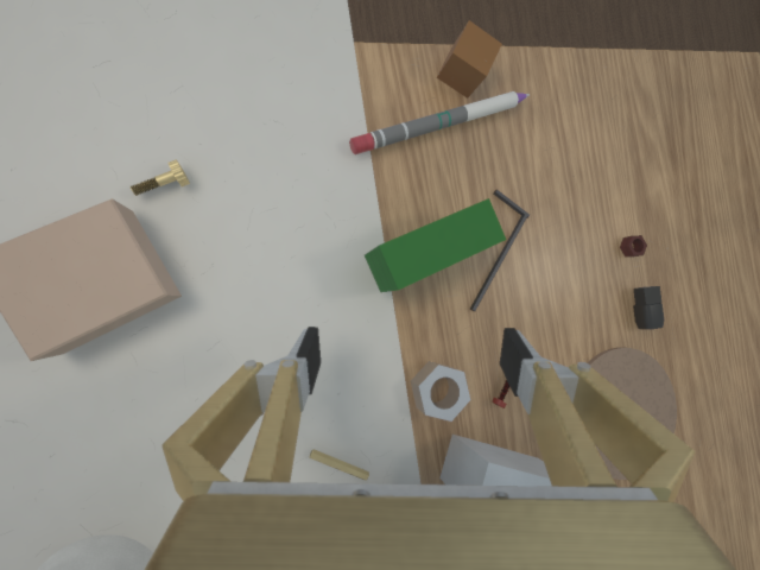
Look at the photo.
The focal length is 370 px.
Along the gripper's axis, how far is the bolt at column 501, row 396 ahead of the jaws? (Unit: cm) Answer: Something like 5.6 cm.
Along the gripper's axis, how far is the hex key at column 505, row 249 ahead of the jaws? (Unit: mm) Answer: Roughly 103 mm ahead of the tips.
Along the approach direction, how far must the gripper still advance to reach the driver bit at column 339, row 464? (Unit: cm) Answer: 1.2 cm along the approach axis.
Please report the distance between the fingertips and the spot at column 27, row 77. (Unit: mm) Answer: Estimated at 253 mm.
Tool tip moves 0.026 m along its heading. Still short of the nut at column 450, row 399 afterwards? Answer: Yes
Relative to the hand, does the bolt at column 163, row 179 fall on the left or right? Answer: I'd say left.
